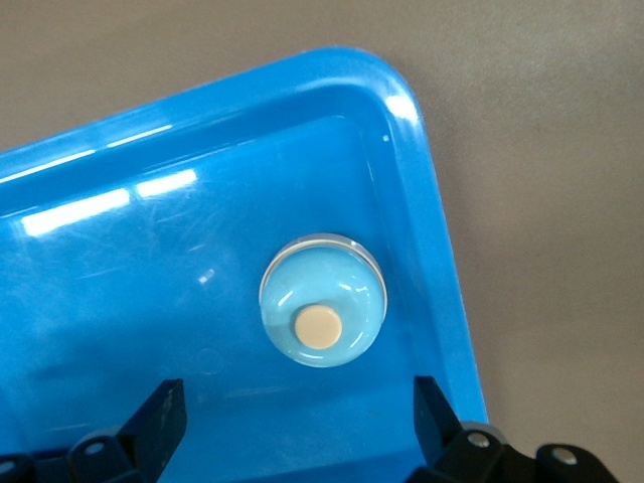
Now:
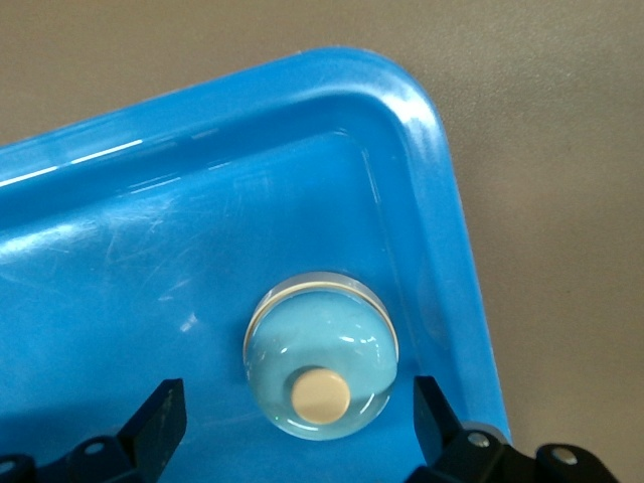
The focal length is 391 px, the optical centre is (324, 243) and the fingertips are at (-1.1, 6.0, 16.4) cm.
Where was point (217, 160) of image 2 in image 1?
[239, 139]
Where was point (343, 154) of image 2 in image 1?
[342, 134]
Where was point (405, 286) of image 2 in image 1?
[395, 251]
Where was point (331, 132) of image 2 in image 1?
[332, 116]
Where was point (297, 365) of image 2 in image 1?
[301, 303]
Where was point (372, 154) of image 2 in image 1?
[367, 135]
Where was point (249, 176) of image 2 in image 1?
[265, 152]
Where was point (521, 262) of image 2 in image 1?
[496, 228]
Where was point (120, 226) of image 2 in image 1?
[161, 193]
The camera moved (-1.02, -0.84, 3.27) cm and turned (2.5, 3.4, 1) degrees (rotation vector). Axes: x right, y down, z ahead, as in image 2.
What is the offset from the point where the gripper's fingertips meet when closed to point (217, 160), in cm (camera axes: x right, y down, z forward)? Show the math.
Same point in image 1: (239, 139)
Lens distortion: small
Without the rotation = (239, 139) rotated by (-2.5, -3.4, -1) degrees = (214, 157)
Shift in x = 214 - 217 = -3 px, too small to triangulate
Depth ~ 15.1 cm
Right of the camera = (x - centre x) * depth / focal length = (217 - 324) * 15.1 / 391 = -4.1 cm
Down from the camera = (y - centre y) * depth / focal length = (160 - 243) * 15.1 / 391 = -3.2 cm
From the fingertips = (right, down, depth) - fingertips = (-4.1, -3.2, 15.1) - (-1.1, 6.0, 16.4) = (-3.0, -9.2, -1.3) cm
Between the fingers? no
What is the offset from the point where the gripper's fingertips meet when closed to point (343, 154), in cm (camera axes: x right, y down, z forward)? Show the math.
Same point in image 1: (342, 134)
Lens distortion: small
Without the rotation = (342, 134) rotated by (-2.5, -3.4, -1) degrees = (317, 152)
Shift in x = 317 - 343 = -26 px
Pixels from centre = 317 - 324 = -7 px
Depth = (focal length * move right - pixels from centre * move ahead) / shift = (391 * (-1.02) - (-7) * 3.27) / (-26) = (-398.82 - (-22.89)) / (-26) = -375.93 / (-26) = 14.5 cm
Right of the camera = (x - centre x) * depth / focal length = (343 - 324) * 14.5 / 391 = 0.7 cm
Down from the camera = (y - centre y) * depth / focal length = (154 - 243) * 14.5 / 391 = -3.3 cm
From the fingertips = (right, down, depth) - fingertips = (0.7, -3.3, 14.5) - (-1.1, 6.0, 16.4) = (1.8, -9.3, -1.9) cm
Between the fingers? no
